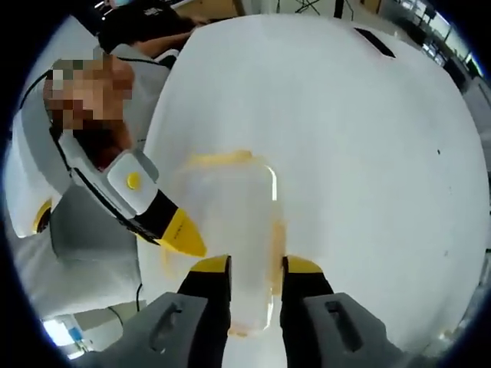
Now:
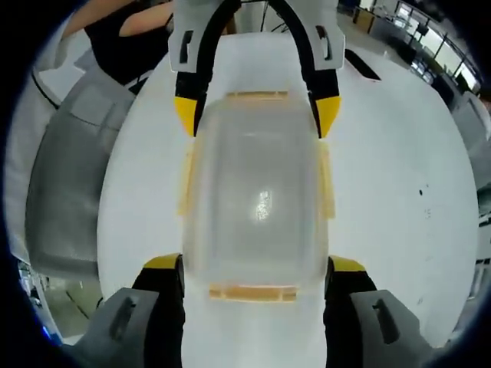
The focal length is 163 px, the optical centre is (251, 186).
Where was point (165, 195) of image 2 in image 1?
[227, 143]
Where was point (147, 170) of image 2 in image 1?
[203, 124]
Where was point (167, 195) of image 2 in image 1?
[230, 142]
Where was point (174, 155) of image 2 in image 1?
[232, 108]
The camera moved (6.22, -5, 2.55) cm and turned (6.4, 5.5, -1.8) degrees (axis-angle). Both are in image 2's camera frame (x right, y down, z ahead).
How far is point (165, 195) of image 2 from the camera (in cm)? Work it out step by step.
In image 1: (227, 143)
Lens distortion: too large to triangulate
Depth by eye ~ 19.7 cm
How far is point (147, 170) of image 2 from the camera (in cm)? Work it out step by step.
In image 1: (203, 124)
Lens distortion: too large to triangulate
Depth by eye ~ 21.1 cm
